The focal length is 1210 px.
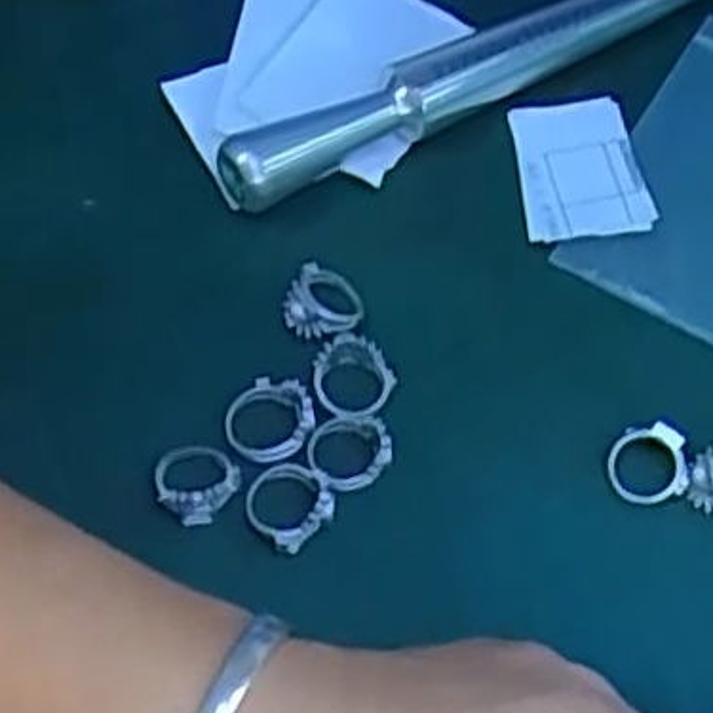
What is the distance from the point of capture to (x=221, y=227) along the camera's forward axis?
363 millimetres

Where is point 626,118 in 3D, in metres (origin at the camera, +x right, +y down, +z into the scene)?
(0.085, -0.074, 0.385)

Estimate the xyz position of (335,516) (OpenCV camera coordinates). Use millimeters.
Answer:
(-5, 42, 312)

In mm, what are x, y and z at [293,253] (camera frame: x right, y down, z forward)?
(-18, -29, 351)

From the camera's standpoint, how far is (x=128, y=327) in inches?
14.00

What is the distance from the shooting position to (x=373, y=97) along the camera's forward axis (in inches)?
14.40

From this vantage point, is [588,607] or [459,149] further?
[459,149]

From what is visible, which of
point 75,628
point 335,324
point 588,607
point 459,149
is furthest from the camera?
point 459,149

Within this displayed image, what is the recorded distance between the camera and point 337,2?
398 millimetres

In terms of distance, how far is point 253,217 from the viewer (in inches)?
14.09

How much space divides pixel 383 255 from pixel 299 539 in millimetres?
95

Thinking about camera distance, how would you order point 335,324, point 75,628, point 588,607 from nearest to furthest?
point 75,628 < point 588,607 < point 335,324

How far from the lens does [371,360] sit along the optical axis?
0.330 meters

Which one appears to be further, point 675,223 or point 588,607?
point 675,223

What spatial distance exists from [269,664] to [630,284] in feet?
0.575

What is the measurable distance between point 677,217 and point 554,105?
0.179 ft

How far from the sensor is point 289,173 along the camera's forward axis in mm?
356

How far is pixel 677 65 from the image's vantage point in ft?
1.319

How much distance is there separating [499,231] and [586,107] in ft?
0.183

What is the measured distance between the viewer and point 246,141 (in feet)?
1.161

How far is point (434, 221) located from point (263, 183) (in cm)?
5.3

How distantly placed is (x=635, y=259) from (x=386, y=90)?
90mm

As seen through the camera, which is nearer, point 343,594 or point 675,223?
point 343,594
